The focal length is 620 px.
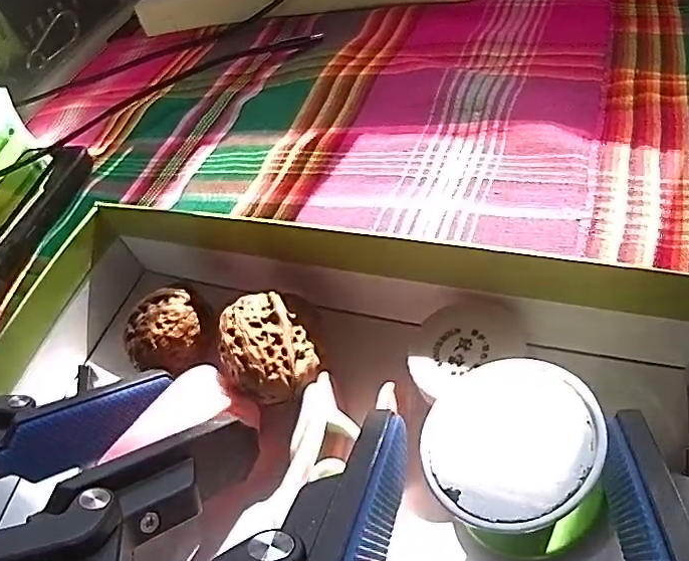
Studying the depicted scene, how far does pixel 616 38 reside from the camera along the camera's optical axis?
230 mm

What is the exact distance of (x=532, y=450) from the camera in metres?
0.101

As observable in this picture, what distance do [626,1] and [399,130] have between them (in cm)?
13.4

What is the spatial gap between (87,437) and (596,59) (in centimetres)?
22.6

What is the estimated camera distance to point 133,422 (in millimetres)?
161

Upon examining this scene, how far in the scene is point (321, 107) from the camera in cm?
25.8

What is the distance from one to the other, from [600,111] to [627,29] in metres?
0.065

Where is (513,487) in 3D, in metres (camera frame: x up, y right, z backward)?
(-0.036, 0.028, -0.099)

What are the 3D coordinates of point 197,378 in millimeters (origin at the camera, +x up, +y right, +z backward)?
(-25, -39, -156)

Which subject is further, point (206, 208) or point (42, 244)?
point (42, 244)

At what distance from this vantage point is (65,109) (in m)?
0.381

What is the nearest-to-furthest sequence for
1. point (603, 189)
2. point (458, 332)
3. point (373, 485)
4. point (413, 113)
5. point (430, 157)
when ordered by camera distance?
point (373, 485), point (458, 332), point (603, 189), point (430, 157), point (413, 113)

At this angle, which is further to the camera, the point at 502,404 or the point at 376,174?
the point at 376,174

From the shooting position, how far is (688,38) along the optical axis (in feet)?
0.708

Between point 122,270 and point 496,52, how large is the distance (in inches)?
6.94

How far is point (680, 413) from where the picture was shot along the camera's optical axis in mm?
123

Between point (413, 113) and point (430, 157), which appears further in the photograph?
point (413, 113)

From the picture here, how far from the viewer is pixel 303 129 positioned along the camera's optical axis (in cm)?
25.2

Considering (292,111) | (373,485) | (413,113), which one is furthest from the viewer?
(292,111)

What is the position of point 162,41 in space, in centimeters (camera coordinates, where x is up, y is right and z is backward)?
(16.1, -13.4, -39.7)

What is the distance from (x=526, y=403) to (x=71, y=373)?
16.2cm

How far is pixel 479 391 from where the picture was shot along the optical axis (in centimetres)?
11.1

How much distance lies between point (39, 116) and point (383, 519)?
403mm
